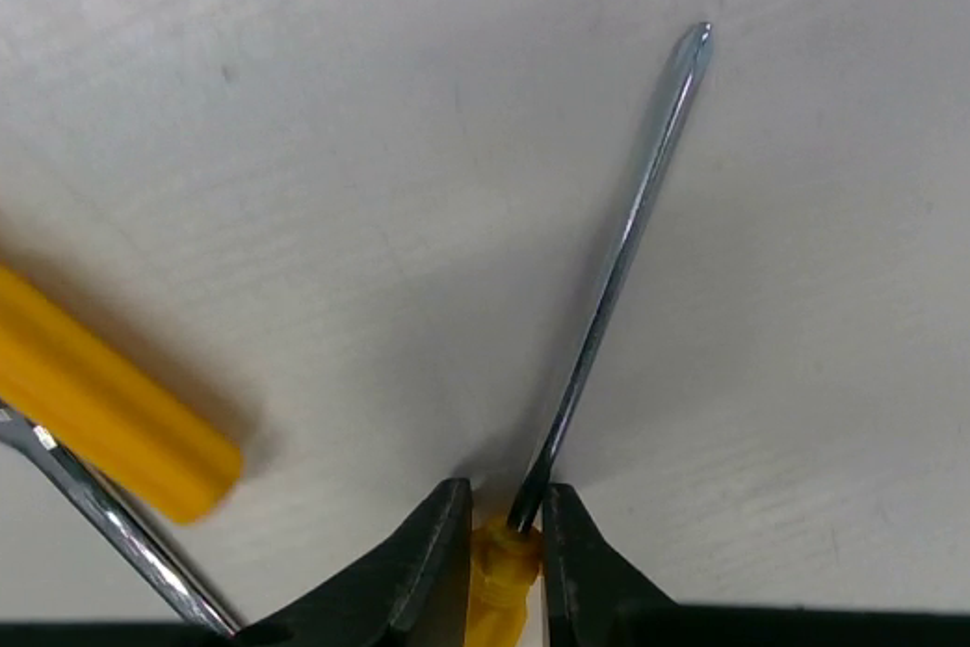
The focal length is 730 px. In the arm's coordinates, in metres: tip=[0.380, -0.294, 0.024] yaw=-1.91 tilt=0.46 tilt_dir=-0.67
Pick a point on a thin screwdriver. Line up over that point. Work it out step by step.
Thin screwdriver: pixel (608, 294)
Going straight down, the gripper lands at: (502, 497)
Gap right in the picture ≈ 0.019 m
Gap up in the picture ≈ 0.044 m
Picture right, in the arm's axes = (cos(yaw), sin(yaw)) = (cos(-1.91), sin(-1.91)) = (-0.333, -0.943)
Picture up, in the arm's axes = (-sin(yaw), cos(yaw)) = (0.943, -0.333)
Move = gap right · picture right + gap up · picture up = 0.019 · (-0.333, -0.943) + 0.044 · (0.943, -0.333) = (0.035, -0.033) m
New position = tip + move = (0.380, -0.294) + (0.035, -0.033) = (0.415, -0.327) m
Distance to move = √(0.035² + (-0.033)²) = 0.048 m
Lined up before moving (within 0.02 m)? 0.048 ≥ 0.02, so no
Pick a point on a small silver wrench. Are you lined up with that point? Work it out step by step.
Small silver wrench: pixel (101, 504)
Going straight down, the gripper lands at: (502, 497)
Gap right in the picture ≈ -0.078 m
Gap up in the picture ≈ 0.004 m
Picture right, in the arm's axes = (cos(yaw), sin(yaw)) = (cos(-1.91), sin(-1.91)) = (-0.333, -0.943)
Picture up, in the arm's axes = (-sin(yaw), cos(yaw)) = (0.943, -0.333)
Move = gap right · picture right + gap up · picture up = -0.078 · (-0.333, -0.943) + 0.004 · (0.943, -0.333) = (0.030, 0.072) m
New position = tip + move = (0.380, -0.294) + (0.030, 0.072) = (0.410, -0.222) m
Distance to move = √(0.030² + 0.072²) = 0.078 m
Lined up (within 0.02 m)? 0.078 ≥ 0.02, so no
